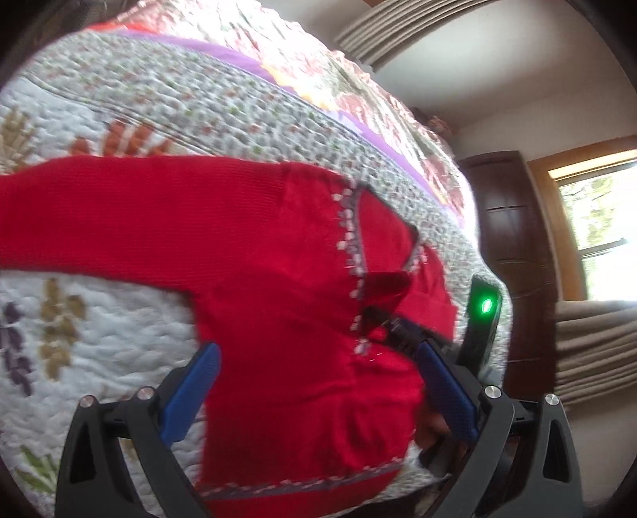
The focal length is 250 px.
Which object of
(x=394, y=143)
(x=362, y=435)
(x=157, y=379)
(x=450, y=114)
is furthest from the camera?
(x=450, y=114)

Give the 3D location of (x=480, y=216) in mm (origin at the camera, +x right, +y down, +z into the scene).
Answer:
(1030, -344, 1277)

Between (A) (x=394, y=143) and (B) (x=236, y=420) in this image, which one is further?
(A) (x=394, y=143)

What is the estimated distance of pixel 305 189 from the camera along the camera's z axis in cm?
30.8

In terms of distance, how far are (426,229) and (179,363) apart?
47.0 centimetres

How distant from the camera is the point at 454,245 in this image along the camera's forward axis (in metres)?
0.512

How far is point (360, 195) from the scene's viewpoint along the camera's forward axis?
35.0 centimetres

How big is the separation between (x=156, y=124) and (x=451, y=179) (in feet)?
4.356

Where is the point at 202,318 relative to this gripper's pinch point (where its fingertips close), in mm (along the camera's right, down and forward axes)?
(-116, 13, 91)

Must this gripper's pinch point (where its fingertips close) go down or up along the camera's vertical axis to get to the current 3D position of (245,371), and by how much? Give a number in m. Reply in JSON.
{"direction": "down", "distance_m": 0.073}

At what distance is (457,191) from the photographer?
3.631 ft

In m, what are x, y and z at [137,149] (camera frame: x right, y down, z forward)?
(-0.193, -0.129, 0.183)

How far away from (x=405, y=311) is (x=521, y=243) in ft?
4.091

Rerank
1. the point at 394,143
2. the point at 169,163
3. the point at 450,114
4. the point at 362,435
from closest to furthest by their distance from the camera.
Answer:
the point at 169,163
the point at 362,435
the point at 394,143
the point at 450,114

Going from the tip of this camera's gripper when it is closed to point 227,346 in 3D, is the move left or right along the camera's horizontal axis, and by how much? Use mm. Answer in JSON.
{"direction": "left", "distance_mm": 94}

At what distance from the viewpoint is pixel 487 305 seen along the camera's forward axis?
0.179m

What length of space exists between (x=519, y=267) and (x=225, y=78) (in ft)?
4.974

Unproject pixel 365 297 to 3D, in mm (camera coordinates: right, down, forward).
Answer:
(69, 39, 355)

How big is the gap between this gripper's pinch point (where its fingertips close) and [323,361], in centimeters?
18.5

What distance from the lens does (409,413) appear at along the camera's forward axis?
1.298ft

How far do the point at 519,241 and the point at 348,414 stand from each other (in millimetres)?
1428

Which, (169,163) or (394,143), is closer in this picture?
(169,163)

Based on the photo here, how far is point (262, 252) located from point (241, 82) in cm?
24.8

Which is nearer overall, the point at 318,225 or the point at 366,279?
the point at 318,225

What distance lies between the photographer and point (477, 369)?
172mm

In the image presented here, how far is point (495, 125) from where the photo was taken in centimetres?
136.8

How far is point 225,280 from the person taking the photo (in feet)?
0.789
